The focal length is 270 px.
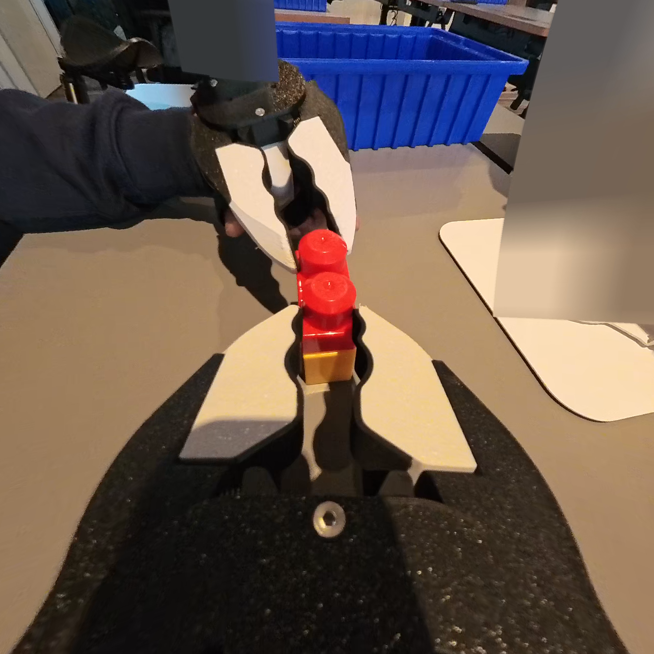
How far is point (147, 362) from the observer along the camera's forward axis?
7.53 inches

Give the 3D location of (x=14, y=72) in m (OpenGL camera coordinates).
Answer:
(-2.356, 1.924, -2.071)

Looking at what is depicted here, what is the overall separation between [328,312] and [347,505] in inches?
3.42

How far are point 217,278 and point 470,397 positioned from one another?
0.223 m

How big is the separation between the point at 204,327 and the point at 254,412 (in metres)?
0.158

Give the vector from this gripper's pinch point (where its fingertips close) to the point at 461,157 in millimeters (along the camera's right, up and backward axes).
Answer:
(209, 256, -282)

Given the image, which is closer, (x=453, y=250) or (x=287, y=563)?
(x=287, y=563)

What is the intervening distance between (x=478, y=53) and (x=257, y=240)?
55.7 centimetres

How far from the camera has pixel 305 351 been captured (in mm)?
146

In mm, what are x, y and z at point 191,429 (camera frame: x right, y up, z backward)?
(-34, -26, -69)

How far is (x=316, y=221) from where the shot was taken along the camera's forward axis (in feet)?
0.717

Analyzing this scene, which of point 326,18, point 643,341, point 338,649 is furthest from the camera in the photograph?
point 326,18

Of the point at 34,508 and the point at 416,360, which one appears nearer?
the point at 416,360

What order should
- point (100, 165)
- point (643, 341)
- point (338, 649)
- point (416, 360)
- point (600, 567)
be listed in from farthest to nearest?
point (100, 165) → point (643, 341) → point (600, 567) → point (416, 360) → point (338, 649)

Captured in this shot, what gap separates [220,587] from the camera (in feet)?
0.137

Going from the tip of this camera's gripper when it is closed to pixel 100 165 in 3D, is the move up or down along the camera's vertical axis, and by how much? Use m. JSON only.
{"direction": "up", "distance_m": 0.136}

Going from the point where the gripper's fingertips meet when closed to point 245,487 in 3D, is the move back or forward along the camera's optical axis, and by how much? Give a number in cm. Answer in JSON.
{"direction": "back", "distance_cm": 8.7}

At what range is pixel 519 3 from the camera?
2406mm

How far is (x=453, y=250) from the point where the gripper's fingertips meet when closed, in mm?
200

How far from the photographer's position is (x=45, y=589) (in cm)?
12.3

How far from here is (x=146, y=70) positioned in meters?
1.600

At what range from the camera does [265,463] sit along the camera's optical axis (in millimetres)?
68

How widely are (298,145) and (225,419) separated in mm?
172

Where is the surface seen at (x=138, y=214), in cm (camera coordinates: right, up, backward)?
(-19.8, 11.9, -28.9)

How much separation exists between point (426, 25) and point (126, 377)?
469.6 centimetres

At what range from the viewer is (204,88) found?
0.584 feet

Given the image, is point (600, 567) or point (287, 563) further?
point (600, 567)
